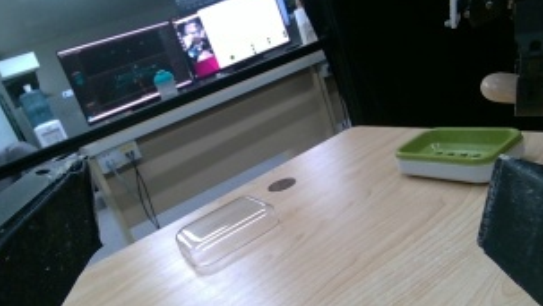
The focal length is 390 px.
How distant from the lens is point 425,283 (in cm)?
33.6

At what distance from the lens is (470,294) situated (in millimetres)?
311

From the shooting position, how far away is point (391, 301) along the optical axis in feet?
1.074

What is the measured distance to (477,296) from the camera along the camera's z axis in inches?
12.12

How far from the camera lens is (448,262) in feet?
1.162
